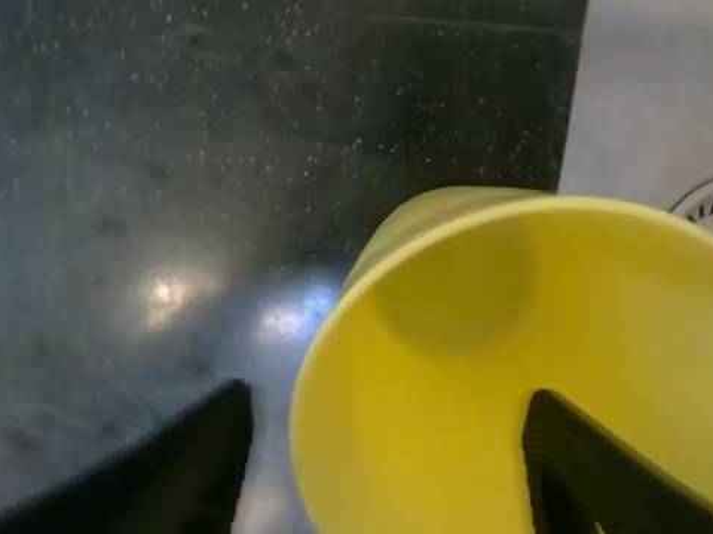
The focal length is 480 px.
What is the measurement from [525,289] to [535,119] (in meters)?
0.05

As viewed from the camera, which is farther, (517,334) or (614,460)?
(517,334)

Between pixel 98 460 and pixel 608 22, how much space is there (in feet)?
0.70

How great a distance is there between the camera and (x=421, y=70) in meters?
0.14

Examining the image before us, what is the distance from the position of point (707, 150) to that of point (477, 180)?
0.07 meters

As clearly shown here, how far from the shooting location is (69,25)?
5.13 inches

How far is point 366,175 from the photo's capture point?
5.62 inches

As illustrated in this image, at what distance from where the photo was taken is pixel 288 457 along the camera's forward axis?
165 mm

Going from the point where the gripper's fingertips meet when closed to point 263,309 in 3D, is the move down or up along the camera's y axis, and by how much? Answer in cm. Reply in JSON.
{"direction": "up", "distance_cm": 2.3}

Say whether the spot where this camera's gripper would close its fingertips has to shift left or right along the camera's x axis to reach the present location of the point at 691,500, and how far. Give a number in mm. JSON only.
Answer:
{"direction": "right", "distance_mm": 33}

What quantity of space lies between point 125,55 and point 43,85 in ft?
0.08

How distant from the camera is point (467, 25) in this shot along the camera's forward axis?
13.2 centimetres

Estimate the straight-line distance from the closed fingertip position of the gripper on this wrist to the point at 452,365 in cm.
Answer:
5.9

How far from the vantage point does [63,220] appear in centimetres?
14.5

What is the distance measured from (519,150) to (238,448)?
11.2cm

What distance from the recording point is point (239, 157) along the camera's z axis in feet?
0.46

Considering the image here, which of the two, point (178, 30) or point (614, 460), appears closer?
point (614, 460)

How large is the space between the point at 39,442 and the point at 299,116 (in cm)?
14.2

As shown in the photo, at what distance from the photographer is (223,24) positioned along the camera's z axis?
0.430 feet

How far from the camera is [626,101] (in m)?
0.14

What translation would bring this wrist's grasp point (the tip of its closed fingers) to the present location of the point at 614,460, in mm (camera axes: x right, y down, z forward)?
(30, -12, -37)

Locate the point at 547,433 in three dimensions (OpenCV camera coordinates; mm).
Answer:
(31, 27, 76)

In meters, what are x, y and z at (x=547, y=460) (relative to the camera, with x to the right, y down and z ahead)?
(0.031, 0.032, 0.078)

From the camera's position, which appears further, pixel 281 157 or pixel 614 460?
pixel 281 157

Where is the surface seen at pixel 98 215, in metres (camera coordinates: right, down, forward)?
(-0.077, -0.015, 0.144)
